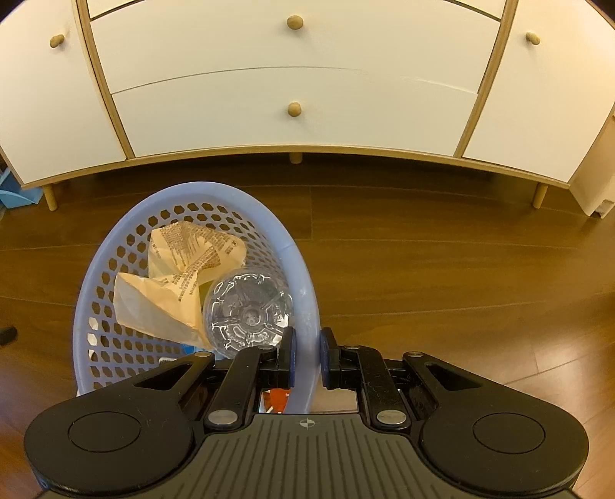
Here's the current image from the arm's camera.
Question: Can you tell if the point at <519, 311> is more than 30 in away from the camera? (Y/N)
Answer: N.

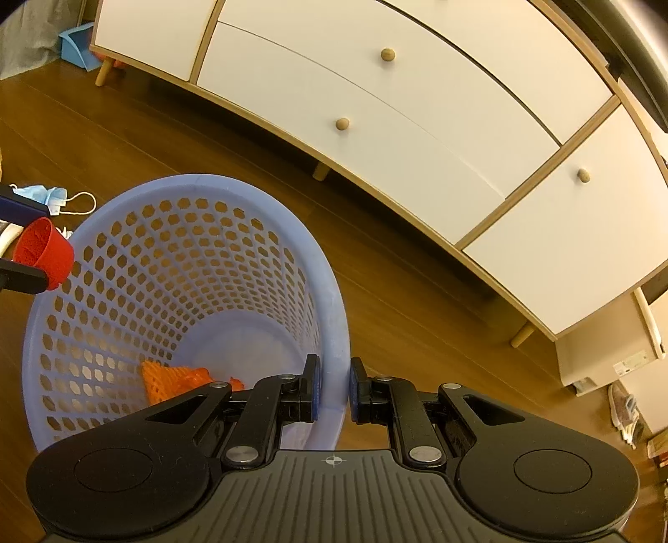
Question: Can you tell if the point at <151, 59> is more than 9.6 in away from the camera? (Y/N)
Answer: Y.

